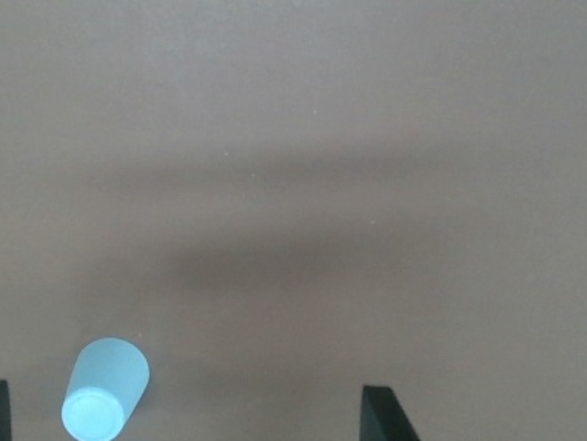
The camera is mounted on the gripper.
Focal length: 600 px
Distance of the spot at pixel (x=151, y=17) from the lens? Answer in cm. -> 52.0 cm
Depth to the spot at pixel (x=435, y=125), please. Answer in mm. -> 570 mm
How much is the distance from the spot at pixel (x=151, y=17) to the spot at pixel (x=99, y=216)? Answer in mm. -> 195 mm
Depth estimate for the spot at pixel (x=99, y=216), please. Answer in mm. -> 565 mm
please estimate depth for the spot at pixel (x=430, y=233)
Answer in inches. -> 23.5 in
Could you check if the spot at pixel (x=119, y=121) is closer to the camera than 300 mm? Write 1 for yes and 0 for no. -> 0
